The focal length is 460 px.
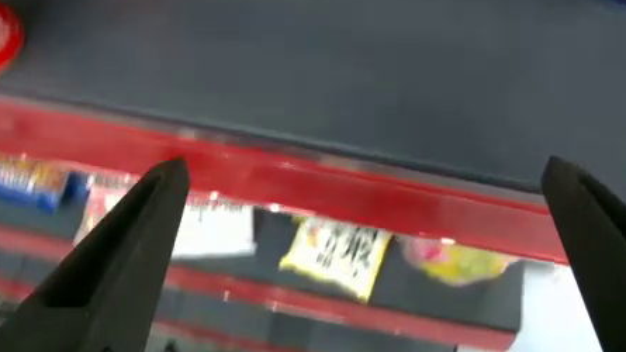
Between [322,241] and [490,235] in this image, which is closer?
[490,235]

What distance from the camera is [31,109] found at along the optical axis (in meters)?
0.28

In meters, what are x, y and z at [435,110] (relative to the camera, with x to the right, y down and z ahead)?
(0.071, -0.037, 0.265)

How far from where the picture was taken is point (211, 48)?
0.29 metres

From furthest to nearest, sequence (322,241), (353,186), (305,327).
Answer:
(305,327), (322,241), (353,186)

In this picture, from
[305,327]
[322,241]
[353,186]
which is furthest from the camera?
[305,327]

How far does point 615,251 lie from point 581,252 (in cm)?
1.4

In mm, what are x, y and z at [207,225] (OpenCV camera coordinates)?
(-150, 73, 665)

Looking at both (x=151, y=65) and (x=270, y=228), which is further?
(x=270, y=228)

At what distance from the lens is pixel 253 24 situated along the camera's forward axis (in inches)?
11.85

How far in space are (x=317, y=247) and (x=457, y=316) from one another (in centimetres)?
21.5

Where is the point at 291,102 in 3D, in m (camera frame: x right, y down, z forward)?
(-0.012, -0.043, 0.271)

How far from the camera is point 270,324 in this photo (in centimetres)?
101.5

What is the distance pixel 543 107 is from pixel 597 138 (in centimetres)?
3.3

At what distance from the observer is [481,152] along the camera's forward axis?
0.25 meters

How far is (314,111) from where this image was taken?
0.876ft

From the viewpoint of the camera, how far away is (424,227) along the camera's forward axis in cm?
26.1

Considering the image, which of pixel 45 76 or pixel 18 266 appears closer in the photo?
pixel 45 76

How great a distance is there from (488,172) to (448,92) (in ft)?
0.18

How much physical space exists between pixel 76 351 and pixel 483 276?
609mm

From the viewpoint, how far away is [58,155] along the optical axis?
0.29m

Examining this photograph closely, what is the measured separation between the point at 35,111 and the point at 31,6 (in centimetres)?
8.9

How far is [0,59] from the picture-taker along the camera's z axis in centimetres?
28.6
